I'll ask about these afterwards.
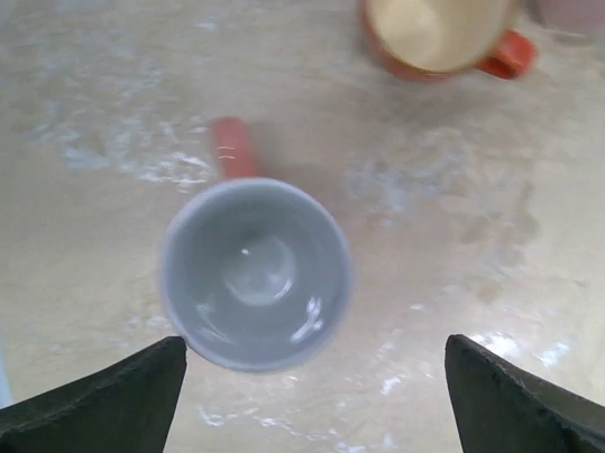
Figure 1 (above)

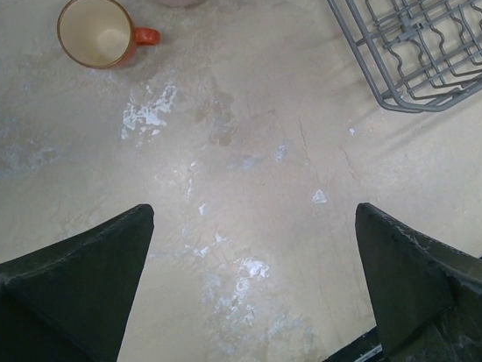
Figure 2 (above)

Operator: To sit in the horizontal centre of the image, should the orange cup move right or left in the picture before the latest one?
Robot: left
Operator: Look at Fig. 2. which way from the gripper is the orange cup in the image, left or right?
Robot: left
